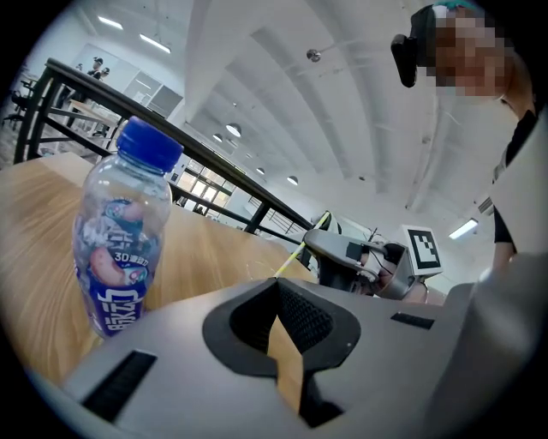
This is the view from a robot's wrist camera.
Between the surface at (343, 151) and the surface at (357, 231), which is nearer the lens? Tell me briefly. Going with the surface at (343, 151).
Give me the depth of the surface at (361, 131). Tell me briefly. Close to 8.7ft.
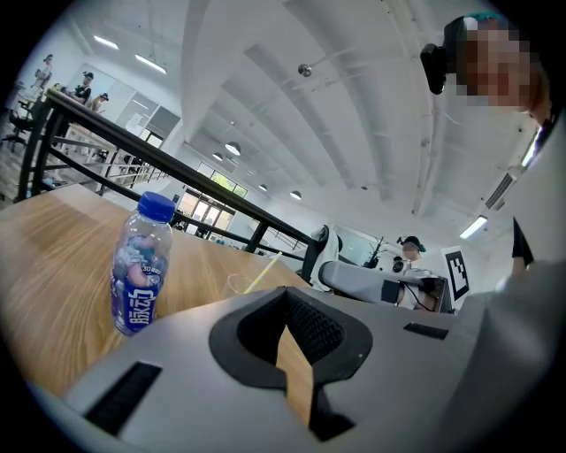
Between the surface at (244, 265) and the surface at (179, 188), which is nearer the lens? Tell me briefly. Going with the surface at (244, 265).
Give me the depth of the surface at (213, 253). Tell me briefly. Close to 1.7ft.
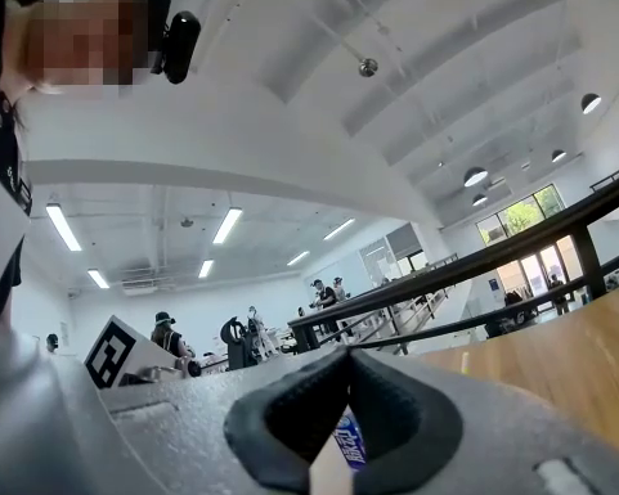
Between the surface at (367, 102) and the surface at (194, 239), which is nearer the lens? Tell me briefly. Going with the surface at (367, 102).
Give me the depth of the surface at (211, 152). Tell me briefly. Close to 4.8ft.
